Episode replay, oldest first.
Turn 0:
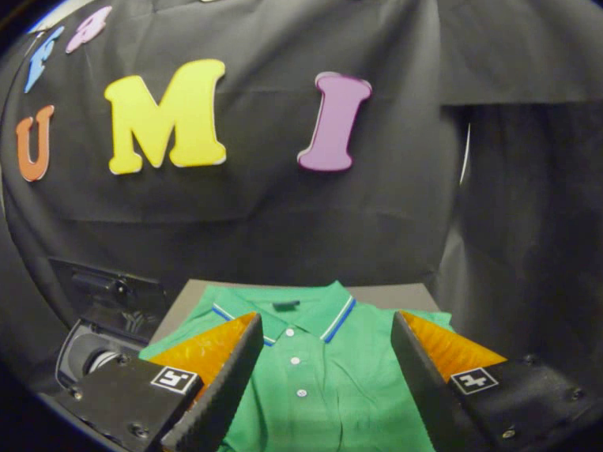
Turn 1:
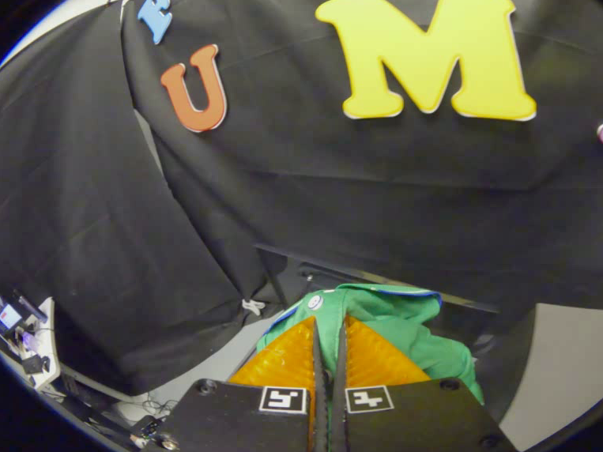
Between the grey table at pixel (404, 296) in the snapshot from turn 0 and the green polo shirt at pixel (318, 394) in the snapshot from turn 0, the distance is 9.1in.
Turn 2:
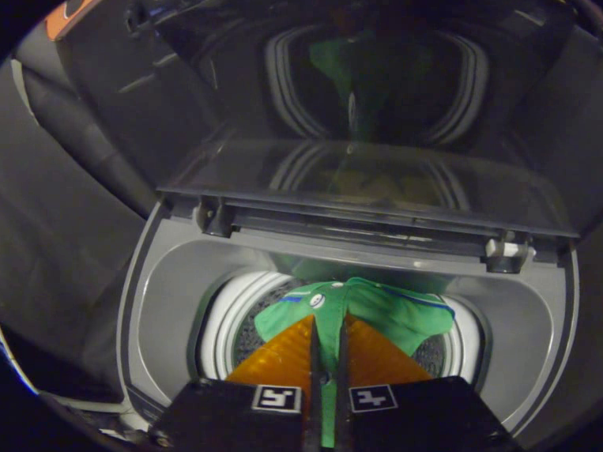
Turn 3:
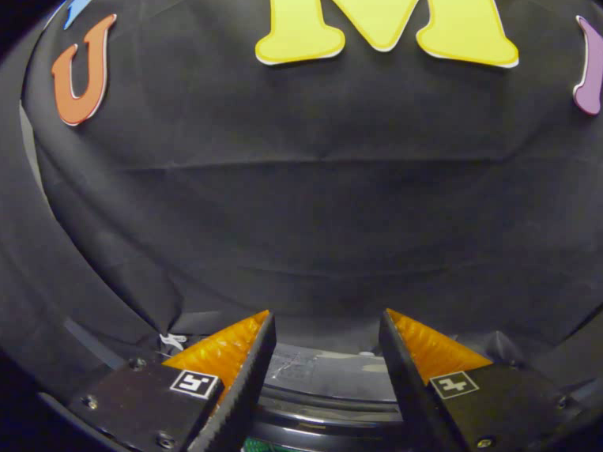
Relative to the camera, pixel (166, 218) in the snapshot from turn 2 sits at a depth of 8.2in.
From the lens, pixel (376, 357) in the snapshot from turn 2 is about 3.6in away.
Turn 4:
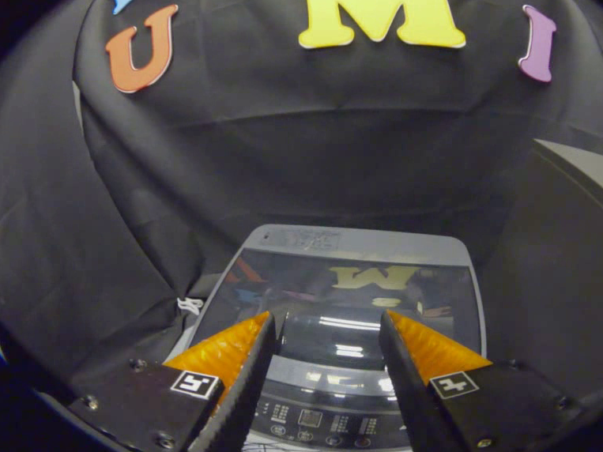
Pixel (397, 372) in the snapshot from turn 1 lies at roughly 3.0in from the camera.
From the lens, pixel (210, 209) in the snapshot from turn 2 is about 7.1in away.
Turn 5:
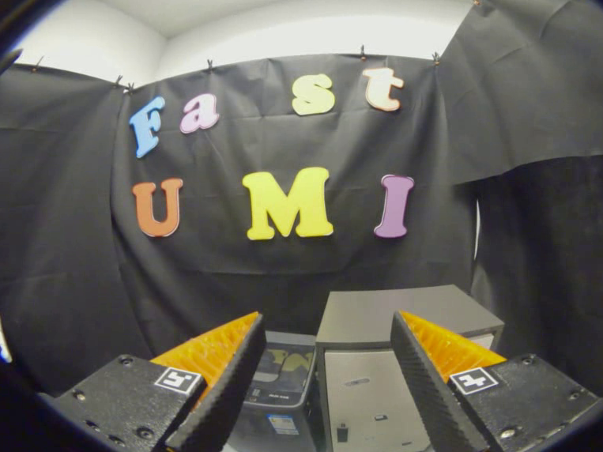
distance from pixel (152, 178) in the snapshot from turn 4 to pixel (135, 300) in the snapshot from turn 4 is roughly 18.8in
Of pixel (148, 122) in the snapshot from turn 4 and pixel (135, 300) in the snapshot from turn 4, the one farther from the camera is pixel (135, 300) in the snapshot from turn 4.
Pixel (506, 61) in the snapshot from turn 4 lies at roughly 8.8in from the camera.
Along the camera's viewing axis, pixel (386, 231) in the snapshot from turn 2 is 5.8in out.
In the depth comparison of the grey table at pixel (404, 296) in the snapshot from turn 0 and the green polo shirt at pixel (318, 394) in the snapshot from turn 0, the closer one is the green polo shirt.
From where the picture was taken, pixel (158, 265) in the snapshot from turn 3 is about 25.8in away.
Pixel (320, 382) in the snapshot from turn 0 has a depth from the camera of 7.5in.
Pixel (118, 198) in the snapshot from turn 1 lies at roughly 30.0in from the camera.
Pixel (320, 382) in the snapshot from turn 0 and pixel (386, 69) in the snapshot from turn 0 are 29.6in apart.
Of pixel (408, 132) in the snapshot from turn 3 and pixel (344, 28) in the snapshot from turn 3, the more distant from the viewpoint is pixel (408, 132) in the snapshot from turn 3.
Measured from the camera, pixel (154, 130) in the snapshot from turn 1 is 32.7in away.
